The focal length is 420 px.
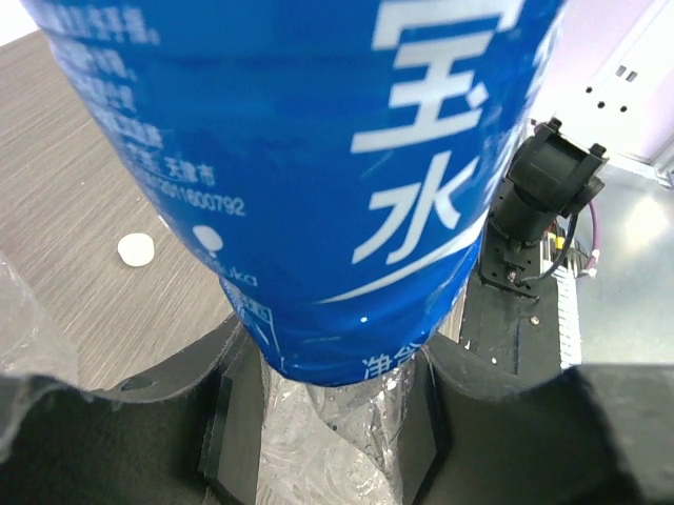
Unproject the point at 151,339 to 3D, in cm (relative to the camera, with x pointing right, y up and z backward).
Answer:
(-16.1, -7.3, -35.5)

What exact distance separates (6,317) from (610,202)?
0.715 metres

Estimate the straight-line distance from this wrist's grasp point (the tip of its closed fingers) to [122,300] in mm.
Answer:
296

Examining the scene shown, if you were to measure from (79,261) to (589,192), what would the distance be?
0.500 m

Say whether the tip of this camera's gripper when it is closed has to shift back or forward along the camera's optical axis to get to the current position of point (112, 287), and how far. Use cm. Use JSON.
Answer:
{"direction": "forward", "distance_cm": 22.9}

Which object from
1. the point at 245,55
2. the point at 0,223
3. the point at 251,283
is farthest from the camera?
the point at 0,223

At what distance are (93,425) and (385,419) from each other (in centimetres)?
9.1

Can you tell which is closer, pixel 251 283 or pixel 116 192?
pixel 251 283

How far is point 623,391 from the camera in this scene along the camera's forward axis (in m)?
0.034

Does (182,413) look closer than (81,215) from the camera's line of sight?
Yes

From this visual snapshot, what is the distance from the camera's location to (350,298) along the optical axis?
64 millimetres

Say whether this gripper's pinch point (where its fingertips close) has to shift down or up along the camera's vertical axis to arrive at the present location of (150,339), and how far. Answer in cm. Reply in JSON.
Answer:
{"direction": "down", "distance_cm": 5.5}

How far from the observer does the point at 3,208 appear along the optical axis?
1.344 ft

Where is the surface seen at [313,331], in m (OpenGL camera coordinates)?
(-0.004, -0.013, -0.071)

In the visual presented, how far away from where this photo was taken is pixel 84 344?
0.342 m

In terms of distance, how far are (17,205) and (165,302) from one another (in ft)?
0.639

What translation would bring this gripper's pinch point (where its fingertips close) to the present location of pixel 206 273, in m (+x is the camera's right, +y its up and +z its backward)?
(-0.126, 0.000, -0.260)

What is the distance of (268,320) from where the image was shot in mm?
72

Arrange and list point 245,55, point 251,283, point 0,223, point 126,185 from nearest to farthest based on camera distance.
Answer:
point 245,55, point 251,283, point 0,223, point 126,185

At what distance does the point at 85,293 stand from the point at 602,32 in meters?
0.756

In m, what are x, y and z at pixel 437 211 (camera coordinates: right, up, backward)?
(0.014, 0.006, -0.056)

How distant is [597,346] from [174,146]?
0.504 meters

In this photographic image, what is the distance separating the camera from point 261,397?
12.2cm

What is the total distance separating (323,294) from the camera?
6.3 centimetres

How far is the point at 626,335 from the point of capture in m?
0.456

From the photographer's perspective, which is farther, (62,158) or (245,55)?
(62,158)

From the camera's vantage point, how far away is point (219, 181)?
0.161ft
